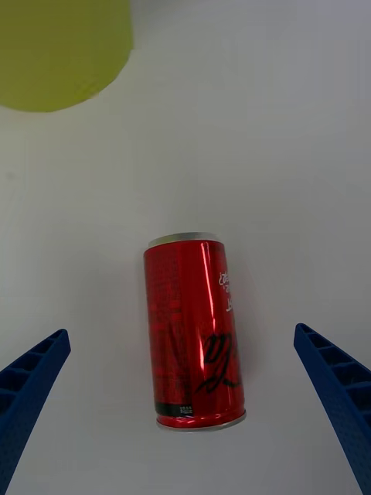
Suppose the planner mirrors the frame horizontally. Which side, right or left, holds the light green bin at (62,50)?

right

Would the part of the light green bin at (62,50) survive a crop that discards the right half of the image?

yes

